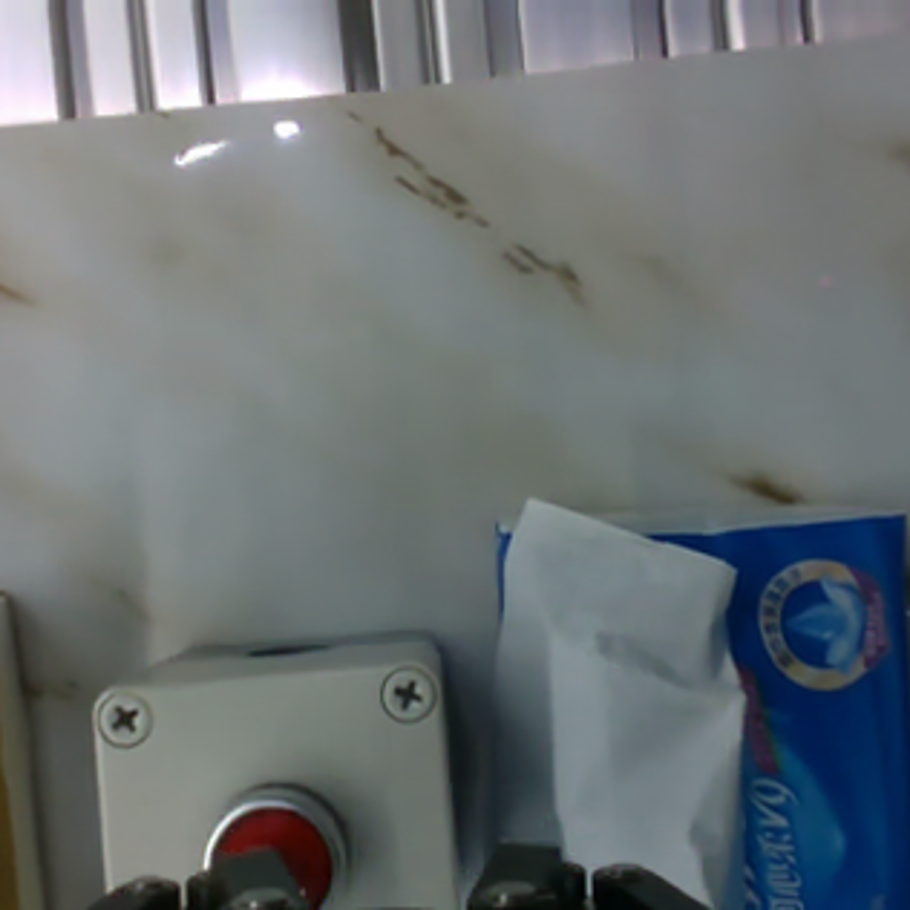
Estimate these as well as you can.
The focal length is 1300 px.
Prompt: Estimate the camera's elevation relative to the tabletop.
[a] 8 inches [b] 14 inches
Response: b

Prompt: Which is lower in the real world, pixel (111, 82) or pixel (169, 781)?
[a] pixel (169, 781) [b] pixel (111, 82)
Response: b

